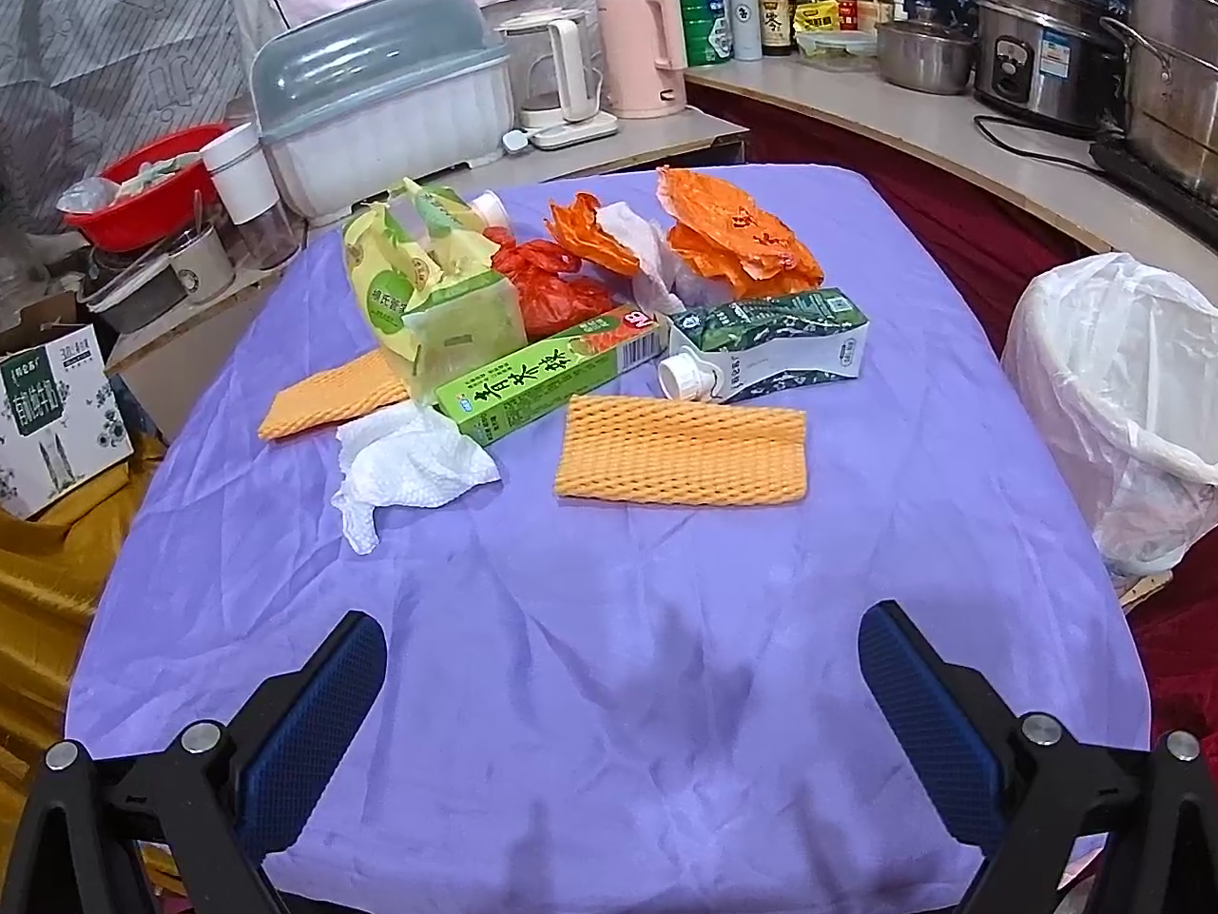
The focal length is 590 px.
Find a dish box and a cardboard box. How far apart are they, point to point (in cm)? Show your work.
Dish box: pixel (376, 93), depth ≈ 65.0 cm
Cardboard box: pixel (523, 385), depth ≈ 34.6 cm
Gap in the image plane ≈ 52.0 cm
Depth gap = 65.0 - 34.6 = 30.4 cm
Distance = √(gap in the image plane² + depth gap²) = √(52.0² + 30.4²) = 60.2 cm
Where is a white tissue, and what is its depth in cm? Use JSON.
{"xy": [402, 454], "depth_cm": 31.8}
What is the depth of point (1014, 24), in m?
0.56
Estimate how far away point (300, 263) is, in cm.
59.8
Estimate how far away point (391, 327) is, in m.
0.37
